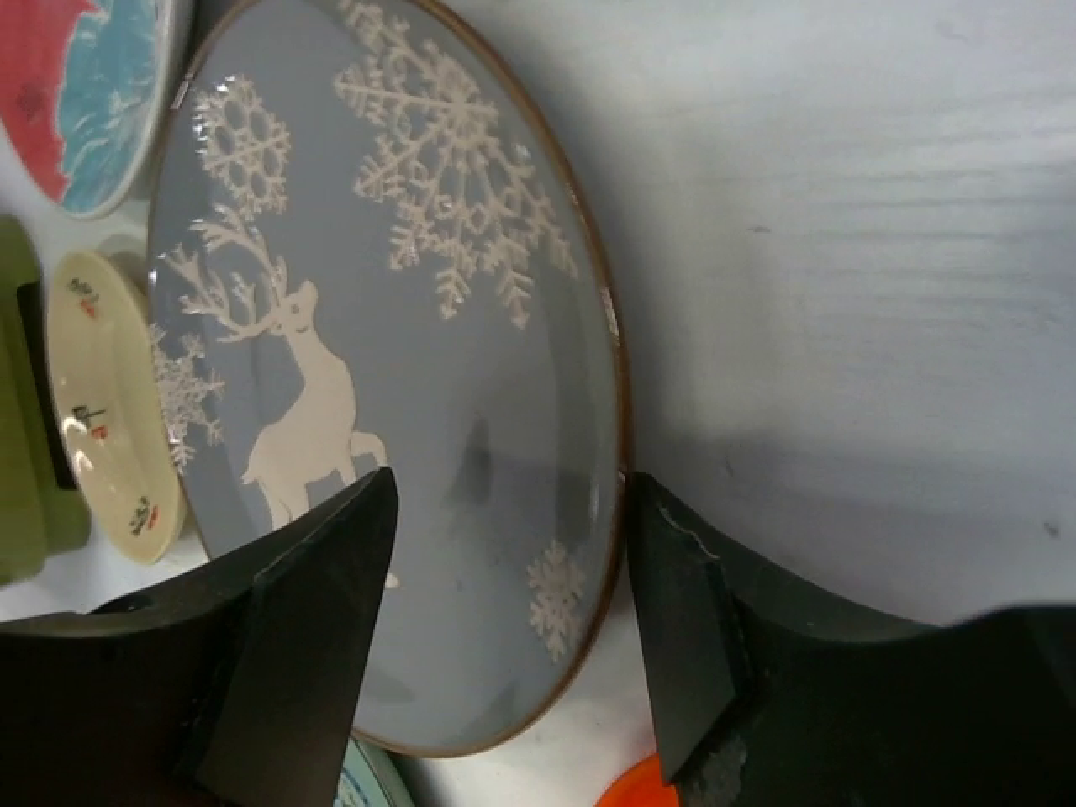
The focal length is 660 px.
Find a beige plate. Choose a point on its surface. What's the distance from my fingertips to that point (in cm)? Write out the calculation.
Where the fingertips would meet: at (510, 487), depth ≈ 14.9 cm
Beige plate: at (110, 421), depth ≈ 35.2 cm
Forward = object depth - fingertip depth = 35.2 - 14.9 = 20.3 cm
Right of the fingertips ≈ -22.5 cm
Down from the fingertips ≈ -1.3 cm
Distance = √(forward² + right² + down²) = √(20.3² + (-22.5)² + (-1.3)²) = 30.3 cm
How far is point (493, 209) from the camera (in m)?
0.15
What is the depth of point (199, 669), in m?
0.06
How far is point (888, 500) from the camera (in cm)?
11.6
